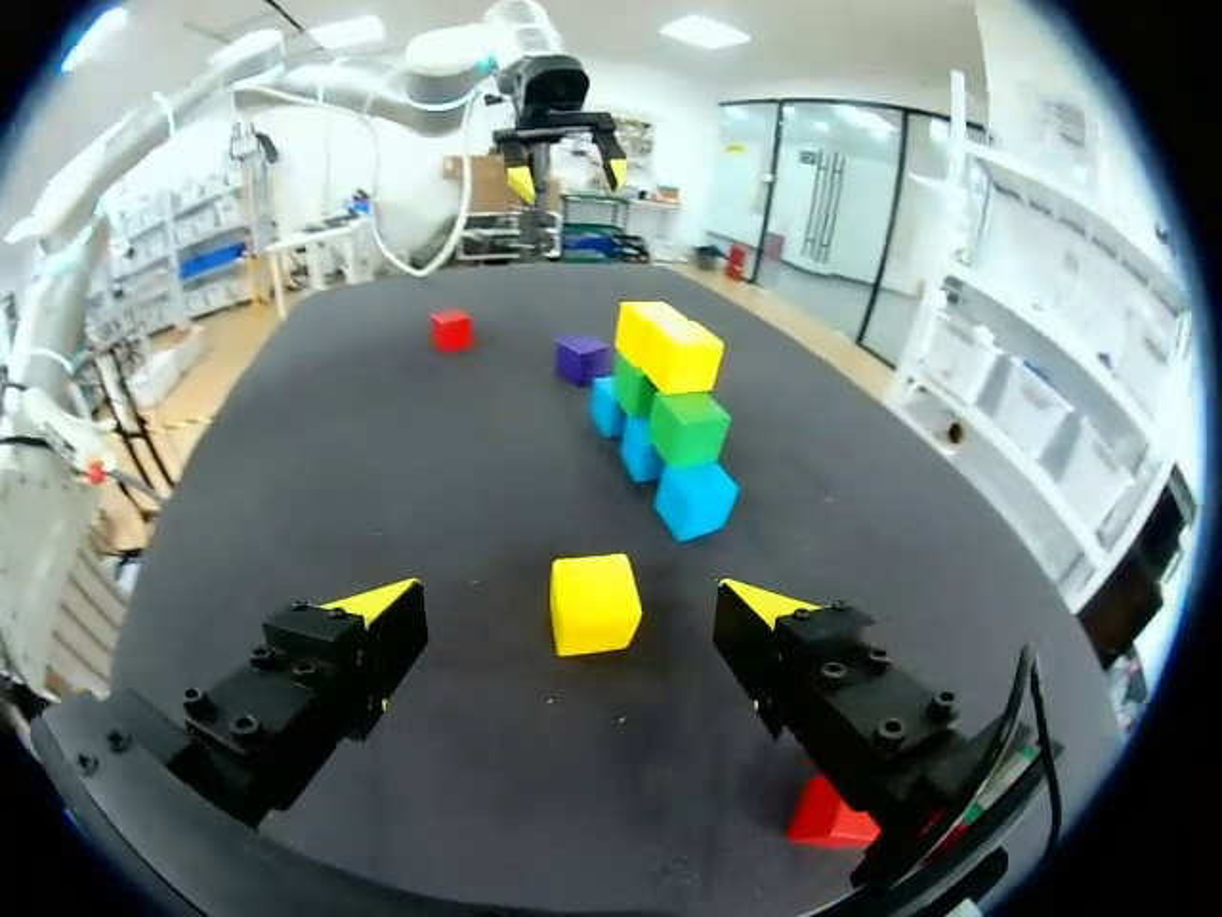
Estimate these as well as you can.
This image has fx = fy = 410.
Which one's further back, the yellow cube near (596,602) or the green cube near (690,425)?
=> green cube
